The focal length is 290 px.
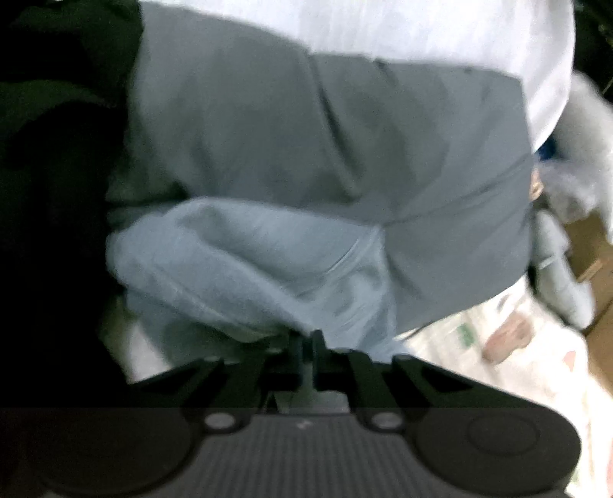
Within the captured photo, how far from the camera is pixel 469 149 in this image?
1.071 feet

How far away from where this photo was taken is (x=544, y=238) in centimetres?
44.3

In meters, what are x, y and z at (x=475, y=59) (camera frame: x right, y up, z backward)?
(0.309, 0.384, -0.336)

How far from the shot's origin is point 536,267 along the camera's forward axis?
46.4 cm

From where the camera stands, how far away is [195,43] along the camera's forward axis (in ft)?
0.562

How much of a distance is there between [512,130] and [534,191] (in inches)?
9.44

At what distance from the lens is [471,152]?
0.329 meters

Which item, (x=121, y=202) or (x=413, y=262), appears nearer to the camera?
(x=121, y=202)

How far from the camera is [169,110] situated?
18.9cm

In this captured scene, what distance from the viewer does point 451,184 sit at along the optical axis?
335mm

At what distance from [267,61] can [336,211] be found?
0.173m

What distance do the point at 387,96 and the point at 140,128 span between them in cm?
25.6

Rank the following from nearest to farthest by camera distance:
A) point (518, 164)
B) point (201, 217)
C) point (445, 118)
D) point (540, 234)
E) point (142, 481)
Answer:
point (142, 481) → point (201, 217) → point (445, 118) → point (518, 164) → point (540, 234)

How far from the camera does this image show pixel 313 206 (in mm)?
285

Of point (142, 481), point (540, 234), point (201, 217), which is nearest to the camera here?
point (142, 481)

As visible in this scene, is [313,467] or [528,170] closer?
[313,467]

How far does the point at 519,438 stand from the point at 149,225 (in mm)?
201

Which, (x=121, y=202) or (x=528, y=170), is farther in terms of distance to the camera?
(x=528, y=170)

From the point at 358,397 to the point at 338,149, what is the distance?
248mm

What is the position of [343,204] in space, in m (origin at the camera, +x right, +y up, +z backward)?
(0.041, 0.070, -0.296)

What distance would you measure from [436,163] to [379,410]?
339 millimetres

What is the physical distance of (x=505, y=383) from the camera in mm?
355

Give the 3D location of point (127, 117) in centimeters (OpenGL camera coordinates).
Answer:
(-15.0, 12.8, -17.7)
